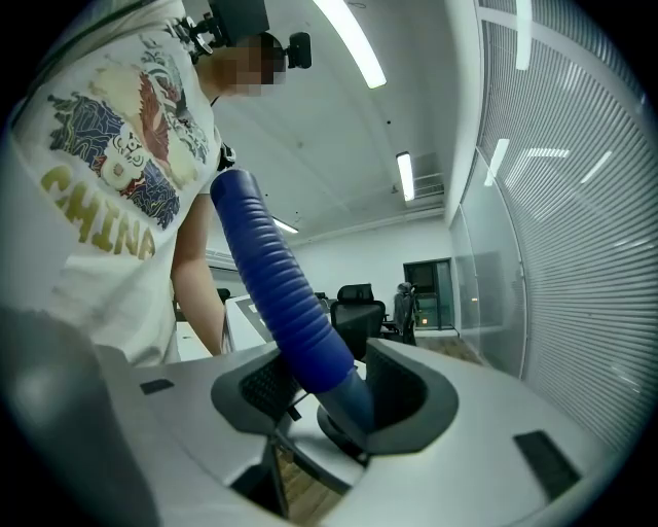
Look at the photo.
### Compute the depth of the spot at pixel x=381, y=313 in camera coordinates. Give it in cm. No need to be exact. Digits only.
132

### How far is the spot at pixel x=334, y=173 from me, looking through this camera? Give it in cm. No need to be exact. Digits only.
347

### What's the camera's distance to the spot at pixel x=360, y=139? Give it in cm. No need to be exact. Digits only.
256

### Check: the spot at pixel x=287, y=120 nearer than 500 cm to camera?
yes

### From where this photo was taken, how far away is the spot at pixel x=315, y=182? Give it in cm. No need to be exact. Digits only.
360

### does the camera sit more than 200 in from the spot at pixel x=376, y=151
no

